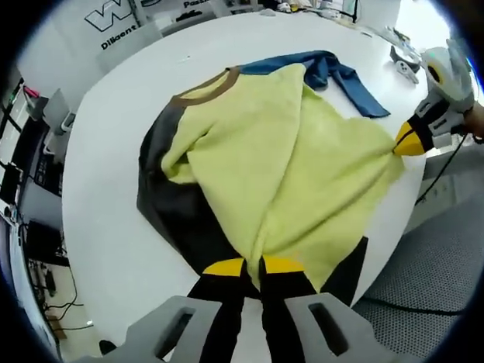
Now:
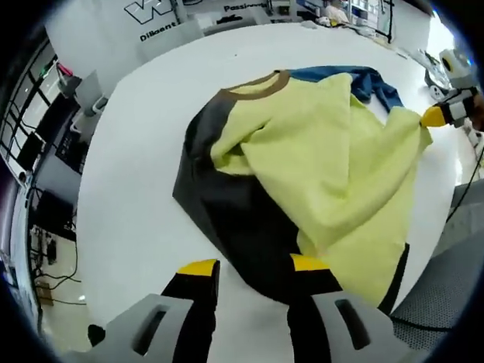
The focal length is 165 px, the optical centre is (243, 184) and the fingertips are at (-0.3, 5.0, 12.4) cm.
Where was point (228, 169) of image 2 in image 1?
[178, 178]
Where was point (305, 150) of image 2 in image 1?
[247, 154]
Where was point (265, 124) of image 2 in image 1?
[208, 130]
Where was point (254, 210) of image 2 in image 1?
[201, 217]
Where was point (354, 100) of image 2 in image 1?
[307, 90]
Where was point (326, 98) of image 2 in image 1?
[274, 94]
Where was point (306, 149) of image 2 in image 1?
[248, 152]
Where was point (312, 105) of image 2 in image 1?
[258, 103]
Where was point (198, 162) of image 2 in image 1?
[151, 176]
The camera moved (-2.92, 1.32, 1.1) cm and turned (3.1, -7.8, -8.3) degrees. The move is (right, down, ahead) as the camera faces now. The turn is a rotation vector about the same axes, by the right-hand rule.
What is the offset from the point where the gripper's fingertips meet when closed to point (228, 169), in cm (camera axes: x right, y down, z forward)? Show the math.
Same point in image 1: (178, 178)
Lens distortion: too large to triangulate
Depth ≈ 17.0 cm
Right of the camera = (x − centre x) × depth / focal length = (228 − 243) × 17.0 / 165 = -1.5 cm
Down from the camera = (y − centre y) × depth / focal length = (169 − 184) × 17.0 / 165 = -1.5 cm
From the fingertips = (right, down, depth) − fingertips = (-1.5, -1.5, 17.0) − (-0.3, 5.0, 12.4) = (-1.2, -6.5, 4.6) cm
Between the fingers? no
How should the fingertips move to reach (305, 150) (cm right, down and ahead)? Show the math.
Same point in image 1: (247, 154)
Lens distortion: too large to triangulate
Depth ≈ 15.9 cm
Right of the camera ≈ 6.5 cm
Down from the camera ≈ -3.5 cm
From the fingertips = (right, down, depth) − fingertips = (6.5, -3.5, 15.9) − (-0.3, 5.0, 12.4) = (6.8, -8.5, 3.5) cm
Between the fingers? no
